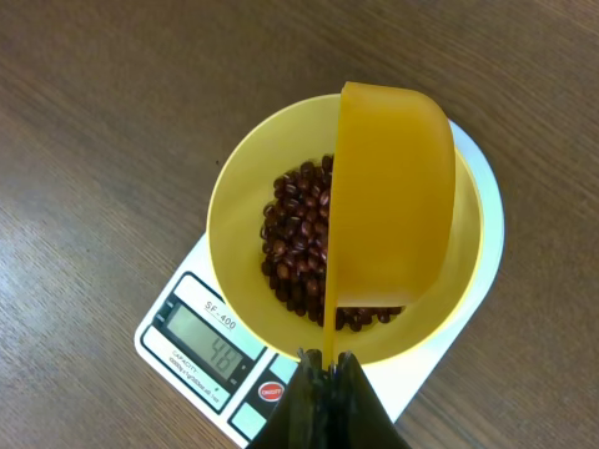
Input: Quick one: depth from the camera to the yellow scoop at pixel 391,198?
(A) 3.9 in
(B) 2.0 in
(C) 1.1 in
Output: A
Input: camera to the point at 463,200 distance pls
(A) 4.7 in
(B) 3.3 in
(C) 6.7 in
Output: C
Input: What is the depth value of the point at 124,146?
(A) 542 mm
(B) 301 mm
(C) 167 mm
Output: B
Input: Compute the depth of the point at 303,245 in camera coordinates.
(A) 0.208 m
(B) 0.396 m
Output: A
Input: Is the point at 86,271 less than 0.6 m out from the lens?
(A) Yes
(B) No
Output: A
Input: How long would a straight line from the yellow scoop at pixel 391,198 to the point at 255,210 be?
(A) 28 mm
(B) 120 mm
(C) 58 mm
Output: B
